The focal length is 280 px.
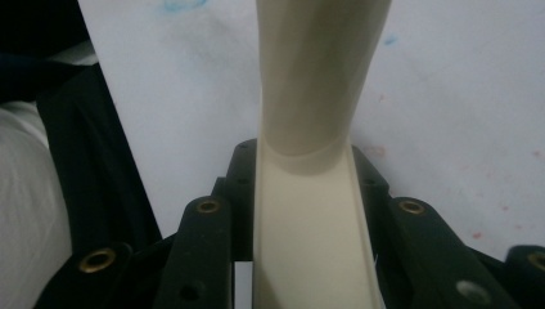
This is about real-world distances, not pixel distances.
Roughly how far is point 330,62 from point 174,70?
0.22 meters

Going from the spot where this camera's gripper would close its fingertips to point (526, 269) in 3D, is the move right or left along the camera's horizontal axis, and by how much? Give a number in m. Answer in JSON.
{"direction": "right", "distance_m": 0.042}

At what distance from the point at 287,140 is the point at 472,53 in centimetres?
21.6

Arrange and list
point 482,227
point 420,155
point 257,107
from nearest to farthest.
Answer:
point 482,227 → point 420,155 → point 257,107

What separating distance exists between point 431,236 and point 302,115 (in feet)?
0.14

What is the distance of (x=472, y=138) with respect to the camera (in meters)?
0.19

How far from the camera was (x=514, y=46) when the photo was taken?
0.709 feet

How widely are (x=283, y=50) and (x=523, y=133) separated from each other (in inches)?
8.09

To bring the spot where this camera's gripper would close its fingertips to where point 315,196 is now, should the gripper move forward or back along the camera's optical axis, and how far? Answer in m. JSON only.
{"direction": "back", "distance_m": 0.033}

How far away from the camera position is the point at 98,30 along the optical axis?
0.28 metres

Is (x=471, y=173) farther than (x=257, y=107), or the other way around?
(x=257, y=107)

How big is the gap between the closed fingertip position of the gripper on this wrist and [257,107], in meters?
0.12

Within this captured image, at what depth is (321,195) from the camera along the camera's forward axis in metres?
0.08

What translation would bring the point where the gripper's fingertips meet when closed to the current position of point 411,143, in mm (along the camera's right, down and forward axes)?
(87, -14, 78)

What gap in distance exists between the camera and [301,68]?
64mm

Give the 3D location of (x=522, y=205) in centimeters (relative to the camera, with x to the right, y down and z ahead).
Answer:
(14.9, 3.0, 16.5)

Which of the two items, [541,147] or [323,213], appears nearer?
[323,213]

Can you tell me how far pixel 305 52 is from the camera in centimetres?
6.0

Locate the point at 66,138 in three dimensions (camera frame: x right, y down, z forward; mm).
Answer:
(-214, -16, 288)

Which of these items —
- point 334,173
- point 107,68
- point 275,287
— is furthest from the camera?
point 107,68

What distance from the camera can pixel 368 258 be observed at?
0.221ft

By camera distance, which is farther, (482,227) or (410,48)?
(410,48)

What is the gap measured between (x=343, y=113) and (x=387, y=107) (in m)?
0.14

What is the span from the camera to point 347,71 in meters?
0.07

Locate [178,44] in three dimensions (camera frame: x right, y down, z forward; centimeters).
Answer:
(-8.8, -10.3, 26.0)

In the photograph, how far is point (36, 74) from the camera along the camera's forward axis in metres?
0.32

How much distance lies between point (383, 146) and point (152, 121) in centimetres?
17.7
